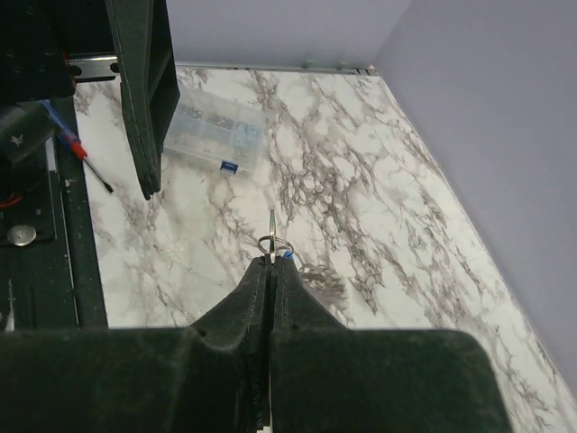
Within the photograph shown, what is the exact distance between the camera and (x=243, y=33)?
2.424ft

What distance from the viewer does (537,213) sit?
65.1cm

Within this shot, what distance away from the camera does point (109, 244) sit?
0.479 m

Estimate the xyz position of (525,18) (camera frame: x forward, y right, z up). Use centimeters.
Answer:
(61.9, 41.5, 35.5)

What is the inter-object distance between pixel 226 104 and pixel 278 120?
120 mm

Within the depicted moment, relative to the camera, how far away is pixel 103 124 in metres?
0.563

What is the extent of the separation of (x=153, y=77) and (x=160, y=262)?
1.216 ft

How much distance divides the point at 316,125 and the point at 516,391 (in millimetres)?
605

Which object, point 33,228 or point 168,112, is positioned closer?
point 168,112

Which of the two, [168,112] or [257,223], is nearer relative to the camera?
[168,112]

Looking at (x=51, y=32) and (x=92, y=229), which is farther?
(x=92, y=229)

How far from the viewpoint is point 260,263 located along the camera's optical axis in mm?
131

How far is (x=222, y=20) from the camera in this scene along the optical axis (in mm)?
694

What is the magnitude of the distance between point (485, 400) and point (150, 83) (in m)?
0.170

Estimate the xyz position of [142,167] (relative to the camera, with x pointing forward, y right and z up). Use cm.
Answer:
(14.4, -6.1, 2.1)

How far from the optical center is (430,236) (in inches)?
27.52

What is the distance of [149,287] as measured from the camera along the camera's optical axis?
470mm
